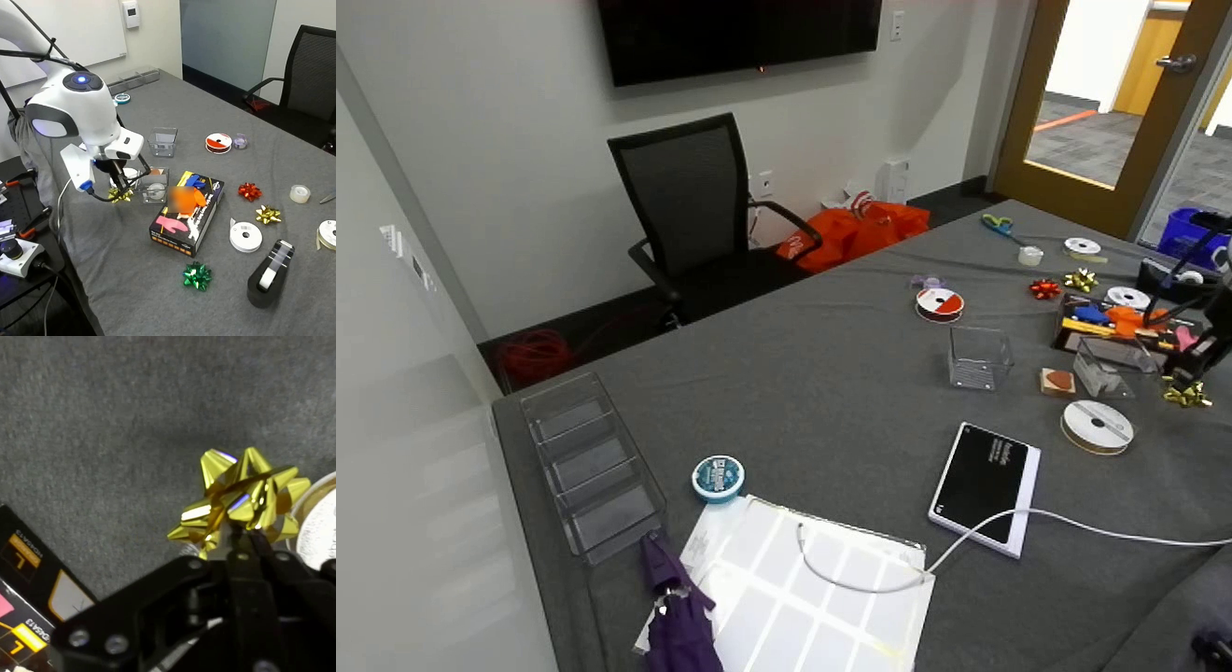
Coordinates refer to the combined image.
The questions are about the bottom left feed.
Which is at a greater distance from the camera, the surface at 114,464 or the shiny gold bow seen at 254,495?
The surface at 114,464
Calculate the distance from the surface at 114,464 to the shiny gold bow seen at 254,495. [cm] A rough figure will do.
Around 11cm
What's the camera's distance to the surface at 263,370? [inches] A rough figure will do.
Around 8in
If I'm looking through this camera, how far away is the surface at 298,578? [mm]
Around 108mm
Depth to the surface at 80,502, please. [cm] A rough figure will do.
Around 24cm
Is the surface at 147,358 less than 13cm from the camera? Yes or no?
No
